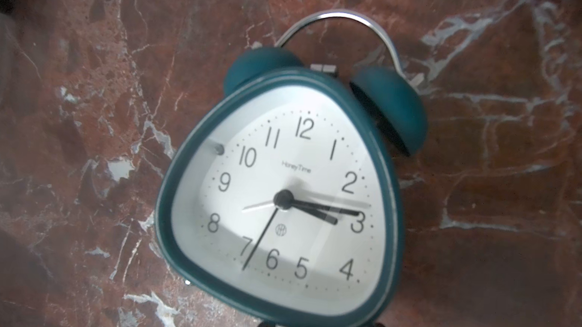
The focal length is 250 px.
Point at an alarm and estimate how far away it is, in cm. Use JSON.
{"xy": [278, 209], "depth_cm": 8.8}
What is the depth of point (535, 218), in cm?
11.2
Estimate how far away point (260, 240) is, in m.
0.089
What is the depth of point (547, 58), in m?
0.109
